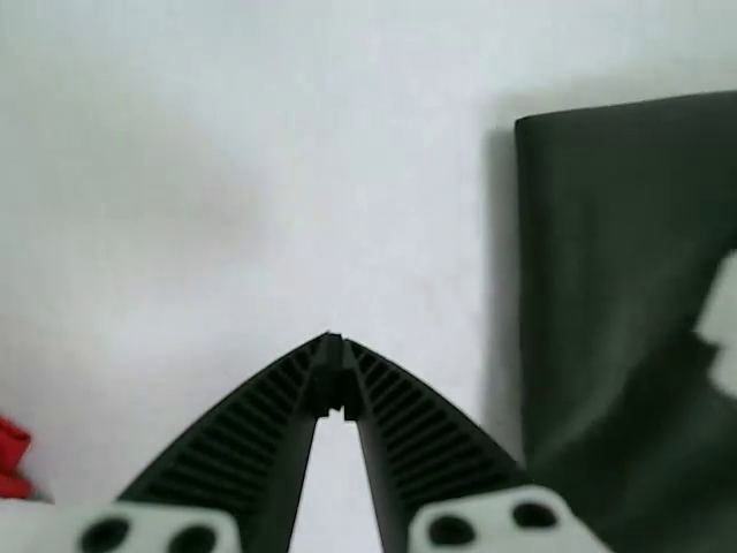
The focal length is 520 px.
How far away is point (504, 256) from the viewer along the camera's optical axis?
0.164 m

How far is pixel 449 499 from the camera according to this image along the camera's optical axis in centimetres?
8.0

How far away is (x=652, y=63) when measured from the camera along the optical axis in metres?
0.150

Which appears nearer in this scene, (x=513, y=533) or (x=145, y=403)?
(x=513, y=533)

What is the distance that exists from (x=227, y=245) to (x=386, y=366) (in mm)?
73

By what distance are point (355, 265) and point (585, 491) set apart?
4.16 inches

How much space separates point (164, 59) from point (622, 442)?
0.181m

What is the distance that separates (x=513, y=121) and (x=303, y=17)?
6.7 cm

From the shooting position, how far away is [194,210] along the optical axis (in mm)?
160

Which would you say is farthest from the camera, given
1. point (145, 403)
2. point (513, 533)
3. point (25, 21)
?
point (145, 403)

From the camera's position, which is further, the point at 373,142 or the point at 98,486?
the point at 98,486

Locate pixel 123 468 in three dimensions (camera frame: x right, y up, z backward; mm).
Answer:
(-85, -66, -182)

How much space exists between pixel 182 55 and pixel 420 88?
0.226ft

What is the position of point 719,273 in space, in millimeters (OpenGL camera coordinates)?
(105, 1, -157)

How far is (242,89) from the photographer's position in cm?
15.2

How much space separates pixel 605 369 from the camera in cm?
16.1

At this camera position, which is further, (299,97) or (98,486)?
(98,486)

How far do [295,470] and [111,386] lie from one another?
100 millimetres

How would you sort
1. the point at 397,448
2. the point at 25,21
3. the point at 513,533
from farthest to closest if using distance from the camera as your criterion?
the point at 25,21, the point at 397,448, the point at 513,533

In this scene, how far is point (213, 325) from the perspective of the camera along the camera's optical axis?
0.554 ft

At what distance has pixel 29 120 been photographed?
153 mm

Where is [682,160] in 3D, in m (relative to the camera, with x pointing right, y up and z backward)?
(0.090, 0.034, -0.150)

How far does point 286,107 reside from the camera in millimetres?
153
